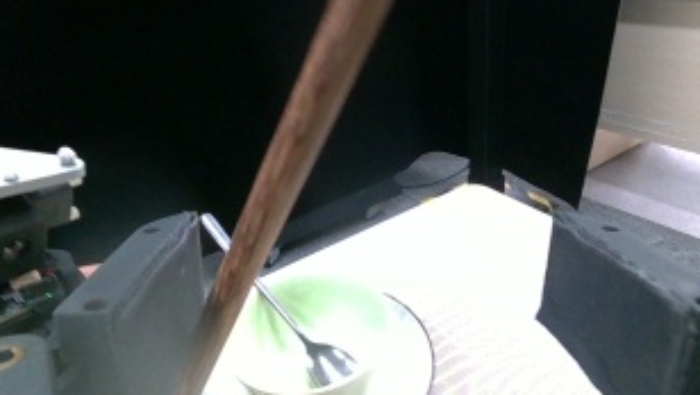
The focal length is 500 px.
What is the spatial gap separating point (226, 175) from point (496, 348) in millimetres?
1147

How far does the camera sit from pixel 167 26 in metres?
1.177

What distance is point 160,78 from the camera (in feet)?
3.975

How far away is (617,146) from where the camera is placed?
76.36 inches

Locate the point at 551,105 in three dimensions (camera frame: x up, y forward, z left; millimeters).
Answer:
(258, 1412, -563)

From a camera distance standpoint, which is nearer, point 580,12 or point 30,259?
point 30,259

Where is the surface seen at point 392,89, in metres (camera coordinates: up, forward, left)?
(0.364, 1.684, -0.140)

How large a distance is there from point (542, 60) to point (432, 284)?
110.9 centimetres

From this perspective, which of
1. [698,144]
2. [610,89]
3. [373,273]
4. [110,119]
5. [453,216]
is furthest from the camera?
[610,89]

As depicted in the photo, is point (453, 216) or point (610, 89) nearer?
point (453, 216)

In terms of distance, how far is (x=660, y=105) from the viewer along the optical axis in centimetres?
149.4

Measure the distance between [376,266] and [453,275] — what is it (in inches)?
3.12

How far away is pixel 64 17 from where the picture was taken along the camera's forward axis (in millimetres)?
1047

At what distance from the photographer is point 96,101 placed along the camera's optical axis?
114.6 centimetres

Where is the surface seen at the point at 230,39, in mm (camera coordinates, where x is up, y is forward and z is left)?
(411, 1283, 311)

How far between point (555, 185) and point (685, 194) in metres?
0.533

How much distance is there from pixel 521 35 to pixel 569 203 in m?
0.512

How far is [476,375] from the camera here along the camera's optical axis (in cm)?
37.9

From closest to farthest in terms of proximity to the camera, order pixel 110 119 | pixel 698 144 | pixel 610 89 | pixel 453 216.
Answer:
pixel 453 216, pixel 110 119, pixel 698 144, pixel 610 89

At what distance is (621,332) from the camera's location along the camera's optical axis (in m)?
0.078

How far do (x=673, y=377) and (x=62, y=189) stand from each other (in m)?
0.193

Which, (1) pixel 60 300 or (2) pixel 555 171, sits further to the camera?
(2) pixel 555 171

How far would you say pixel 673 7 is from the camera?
136.8 cm
